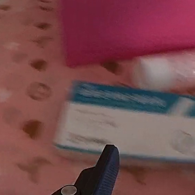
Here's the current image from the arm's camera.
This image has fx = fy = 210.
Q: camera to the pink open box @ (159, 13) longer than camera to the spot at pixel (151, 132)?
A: yes
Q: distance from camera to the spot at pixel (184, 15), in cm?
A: 18.7 cm
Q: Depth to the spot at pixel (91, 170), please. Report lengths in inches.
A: 3.8 in
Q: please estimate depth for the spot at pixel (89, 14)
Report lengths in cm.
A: 17.5 cm
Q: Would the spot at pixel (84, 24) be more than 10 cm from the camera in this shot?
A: yes
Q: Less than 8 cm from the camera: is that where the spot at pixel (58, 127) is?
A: no
